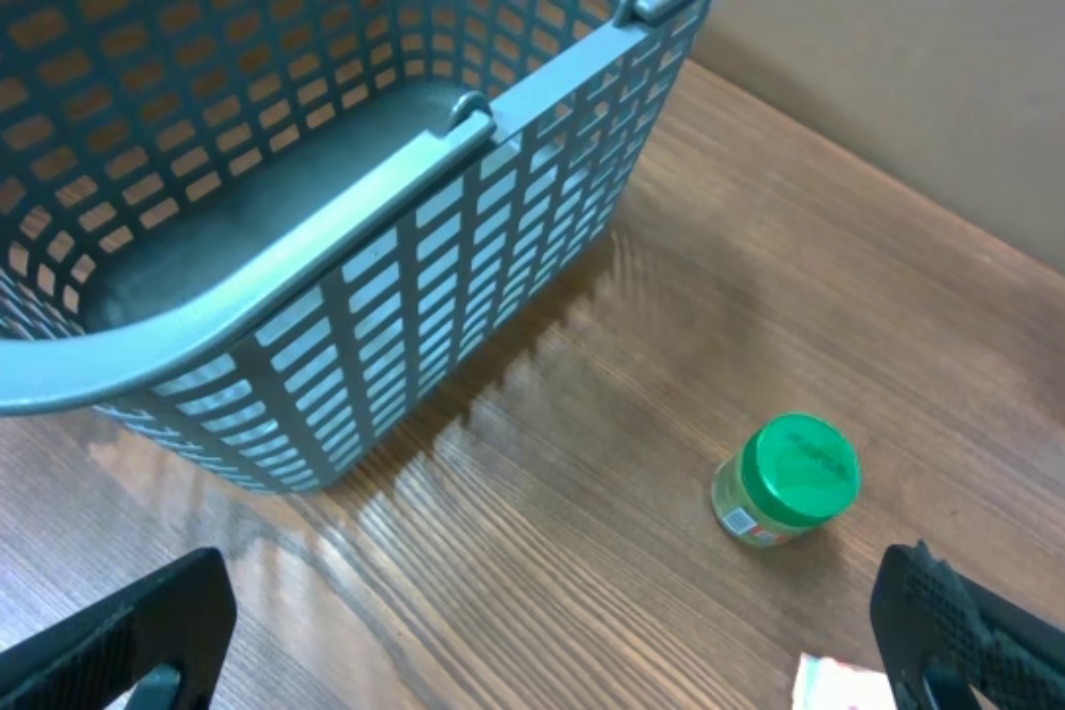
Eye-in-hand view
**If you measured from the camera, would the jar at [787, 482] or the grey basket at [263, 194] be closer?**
The jar.

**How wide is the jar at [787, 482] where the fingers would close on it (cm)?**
About 6.3 cm.

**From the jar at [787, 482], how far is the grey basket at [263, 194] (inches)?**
About 17.3 in.

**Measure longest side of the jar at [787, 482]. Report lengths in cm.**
About 9.8 cm.

